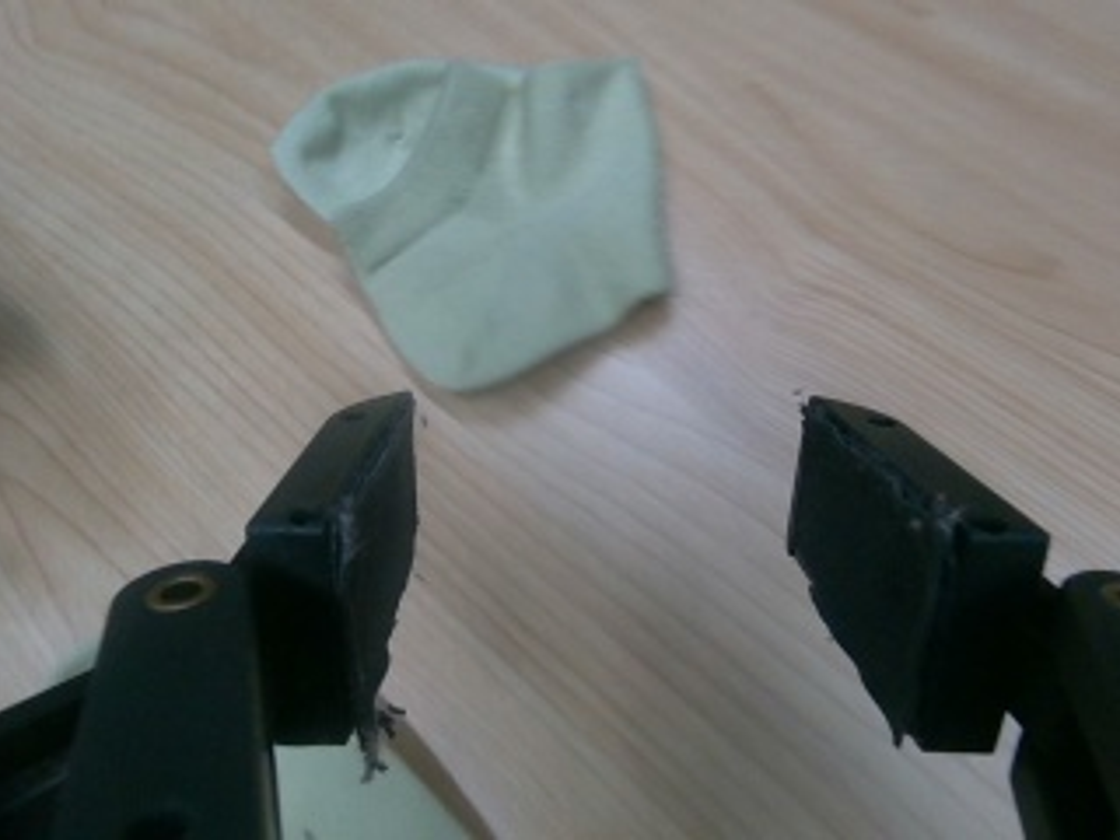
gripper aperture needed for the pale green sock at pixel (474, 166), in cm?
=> roughly 9.6 cm
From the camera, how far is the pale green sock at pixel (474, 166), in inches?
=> Estimated at 8.3 in.
